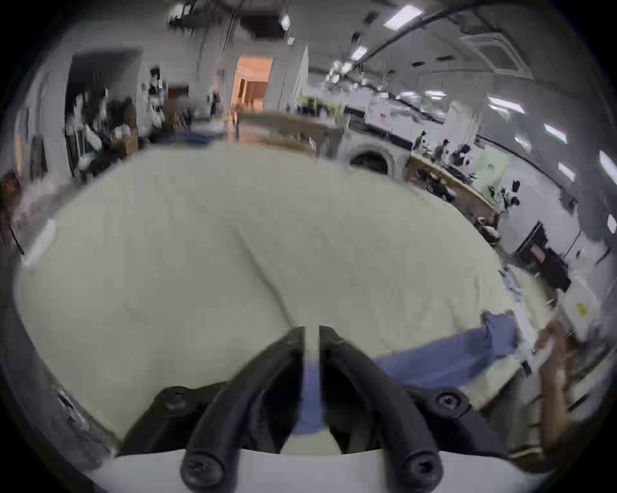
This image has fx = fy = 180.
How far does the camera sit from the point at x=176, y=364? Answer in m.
0.141 meters

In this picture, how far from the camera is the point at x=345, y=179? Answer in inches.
27.9 inches

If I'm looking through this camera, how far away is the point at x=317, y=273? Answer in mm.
299 millimeters

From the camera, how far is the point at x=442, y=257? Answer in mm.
456 millimeters

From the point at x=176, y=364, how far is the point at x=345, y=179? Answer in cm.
76.0 centimeters

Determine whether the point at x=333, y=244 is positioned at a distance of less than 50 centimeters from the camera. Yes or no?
yes

